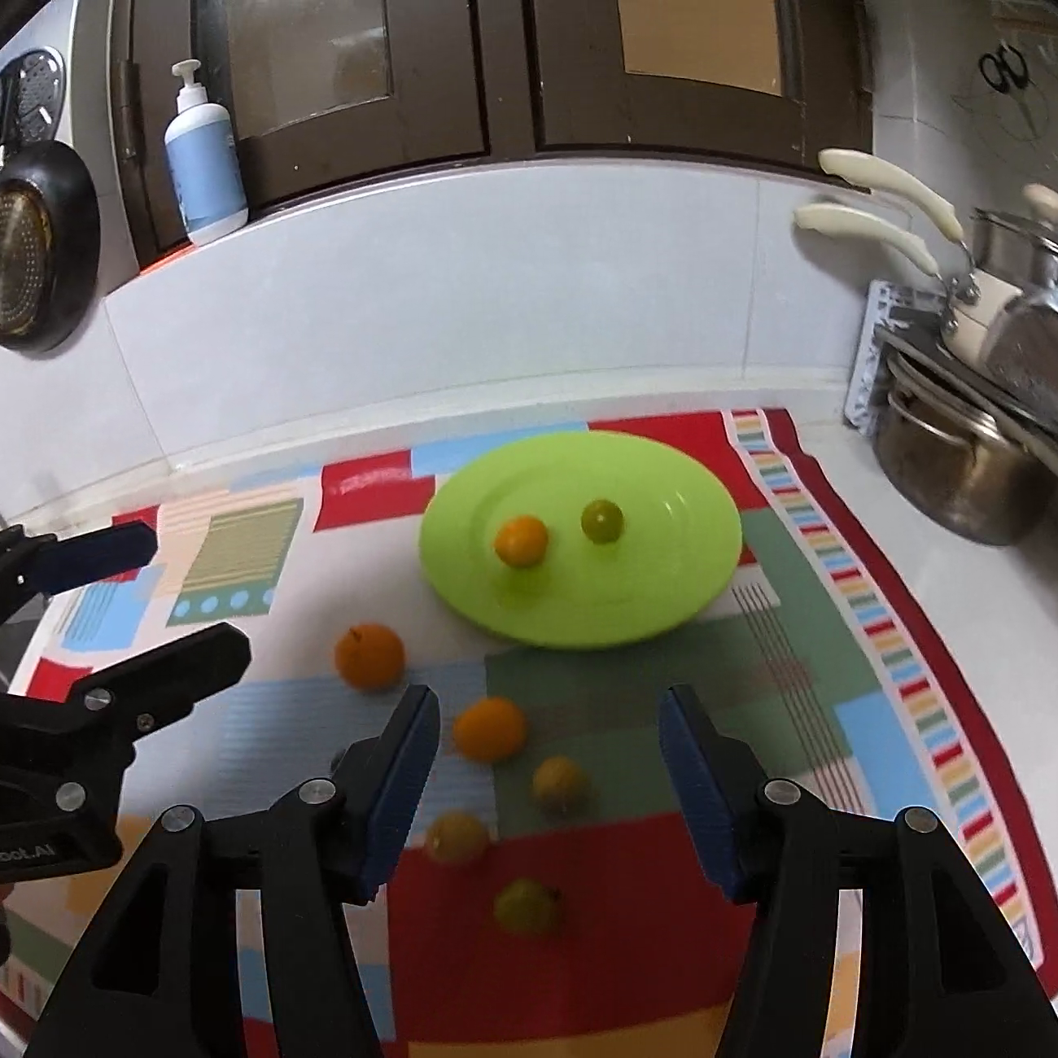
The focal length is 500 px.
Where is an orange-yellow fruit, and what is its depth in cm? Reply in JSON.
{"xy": [489, 732], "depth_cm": 22.1}
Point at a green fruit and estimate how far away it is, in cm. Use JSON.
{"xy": [602, 516], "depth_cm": 32.5}
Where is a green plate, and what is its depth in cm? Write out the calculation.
Location: (629, 589)
Edge pixels: (420, 539), (741, 539)
Span in pixels = 741 - 420 = 321 px
Real span: about 21.2 cm
Depth = focal length * real span / span in pixels = 500 * 21.2 / 321 = 33.0 cm
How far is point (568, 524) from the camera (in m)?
0.35
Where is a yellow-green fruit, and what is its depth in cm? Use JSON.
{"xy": [525, 909], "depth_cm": 16.2}
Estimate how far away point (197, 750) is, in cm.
23.5
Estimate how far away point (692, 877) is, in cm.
18.4
